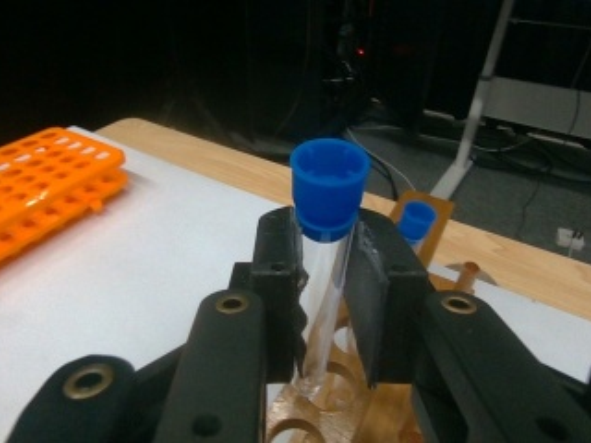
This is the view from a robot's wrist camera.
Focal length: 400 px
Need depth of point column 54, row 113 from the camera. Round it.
123 centimeters
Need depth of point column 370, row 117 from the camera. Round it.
210 centimeters
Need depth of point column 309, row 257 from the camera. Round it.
8 centimeters
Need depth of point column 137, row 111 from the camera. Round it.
154 centimeters
